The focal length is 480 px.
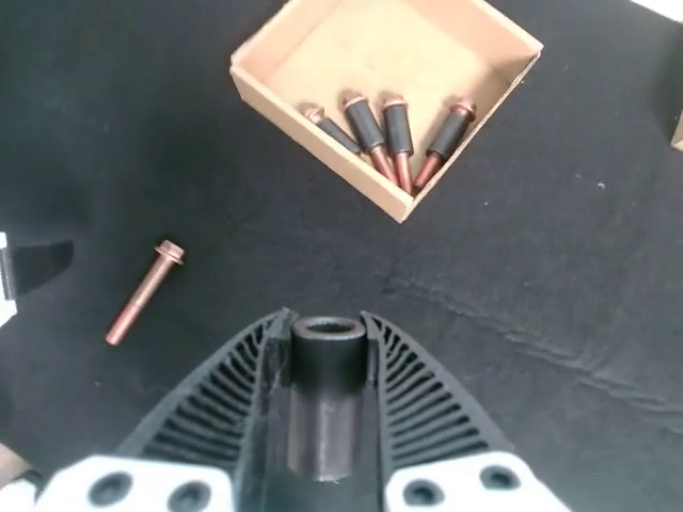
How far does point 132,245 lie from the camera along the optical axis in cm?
33.4

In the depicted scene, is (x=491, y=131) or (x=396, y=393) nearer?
(x=396, y=393)

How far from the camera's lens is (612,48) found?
39.0 cm

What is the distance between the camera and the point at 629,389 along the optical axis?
0.32 meters

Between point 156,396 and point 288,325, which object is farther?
point 156,396

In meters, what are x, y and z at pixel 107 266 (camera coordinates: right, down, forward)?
(-0.168, 0.007, 0.330)

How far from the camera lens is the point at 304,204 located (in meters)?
0.35

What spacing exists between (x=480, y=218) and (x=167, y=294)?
22.7 centimetres

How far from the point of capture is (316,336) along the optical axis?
0.402 ft

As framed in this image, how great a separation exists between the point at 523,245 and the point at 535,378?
92 mm

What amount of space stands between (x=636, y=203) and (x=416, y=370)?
320mm

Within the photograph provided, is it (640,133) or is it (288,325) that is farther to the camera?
(640,133)

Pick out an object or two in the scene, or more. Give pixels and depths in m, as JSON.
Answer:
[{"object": "black sleeve", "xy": [328, 412], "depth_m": 0.125}]

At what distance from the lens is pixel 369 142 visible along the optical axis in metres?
0.34

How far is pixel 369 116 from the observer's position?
34.6 cm

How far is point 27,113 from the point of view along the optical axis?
13.92 inches

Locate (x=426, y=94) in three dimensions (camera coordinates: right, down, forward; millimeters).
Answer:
(56, -124, 371)

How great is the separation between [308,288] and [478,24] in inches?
9.06
